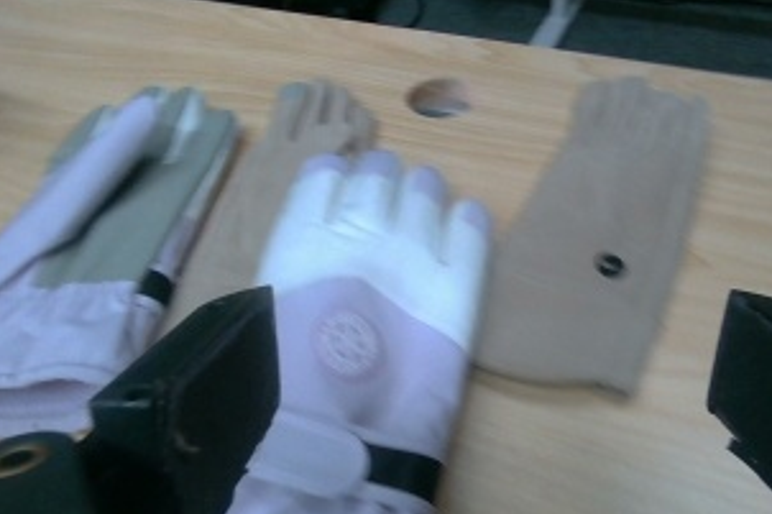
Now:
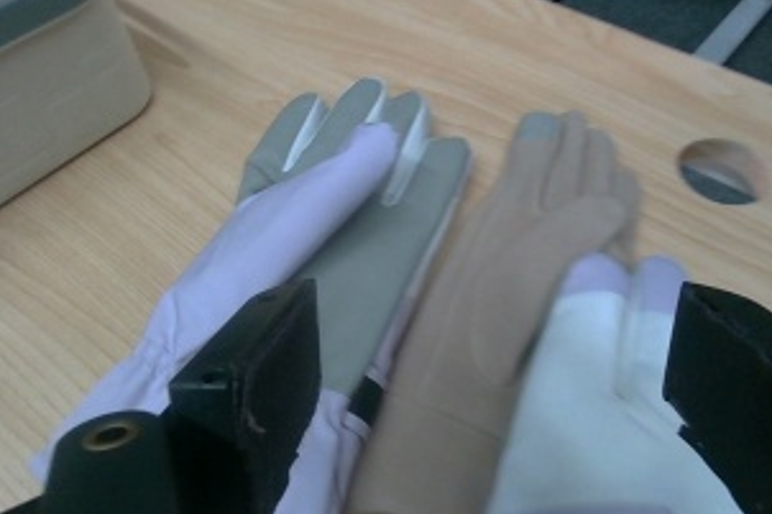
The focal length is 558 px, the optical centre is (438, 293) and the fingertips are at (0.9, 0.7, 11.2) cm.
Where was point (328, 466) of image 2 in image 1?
[119, 328]
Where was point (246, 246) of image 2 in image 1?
[41, 202]
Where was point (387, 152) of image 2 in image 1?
[148, 117]
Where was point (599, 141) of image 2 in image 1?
[337, 92]
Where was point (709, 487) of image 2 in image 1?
[398, 265]
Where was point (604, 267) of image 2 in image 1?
[326, 158]
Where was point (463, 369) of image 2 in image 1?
[237, 256]
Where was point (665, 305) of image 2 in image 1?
[373, 171]
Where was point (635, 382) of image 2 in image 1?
[339, 213]
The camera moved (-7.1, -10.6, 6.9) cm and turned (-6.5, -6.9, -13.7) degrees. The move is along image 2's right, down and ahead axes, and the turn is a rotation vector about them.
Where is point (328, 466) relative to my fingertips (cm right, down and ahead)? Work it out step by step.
Same point in image 1: (119, 328)
Lens distortion: small
Without the rotation = (119, 328) rotated by (6.5, 6.9, 13.7) degrees = (209, 200)
Parallax in y = 200 − 466 = -266 px
Pixels from centre = 200 − 293 = -93 px
Depth = (focal length × move down − pixels from centre × move ahead) ÷ parallax = (558 × (-10.6) − (-93) × 6.9) ÷ (-266) = (-5914.8 − (-641.7)) ÷ (-266) = -5273.1 ÷ (-266) = 19.8 cm
Right of the camera = (x − centre x) × depth ÷ focal length = (328 − 438) × 19.8 ÷ 558 = -3.9 cm
Down from the camera = (y − centre y) × depth ÷ focal length = (466 − 293) × 19.8 ÷ 558 = 6.1 cm
Offset = (right, down, depth) − fingertips = (-3.9, 6.1, 19.8) − (0.9, 0.7, 11.2) = (-4.8, 5.4, 8.6) cm
Would closing now pinch that exact spot? no
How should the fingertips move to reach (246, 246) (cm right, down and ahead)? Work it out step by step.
Same point in image 1: (41, 202)
Lens distortion: small
Without the rotation = (41, 202) rotated by (6.5, 6.9, 13.7) degrees = (161, 64)
Parallax in y = 64 − 246 = -182 px
Pixels from centre = 64 − 293 = -229 px
Depth = (focal length × move down − pixels from centre × move ahead) ÷ parallax = (558 × (-10.6) − (-229) × 6.9) ÷ (-182) = (-5914.8 − (-1580.1)) ÷ (-182) = -4334.7 ÷ (-182) = 23.8 cm
Right of the camera = (x − centre x) × depth ÷ focal length = (246 − 438) × 23.8 ÷ 558 = -8.2 cm
Down from the camera = (y − centre y) × depth ÷ focal length = (246 − 293) × 23.8 ÷ 558 = -2.0 cm
Offset = (right, down, depth) − fingertips = (-8.2, -2.0, 23.8) − (0.9, 0.7, 11.2) = (-9.1, -2.7, 12.6) cm
Would closing now pinch that exact spot? no
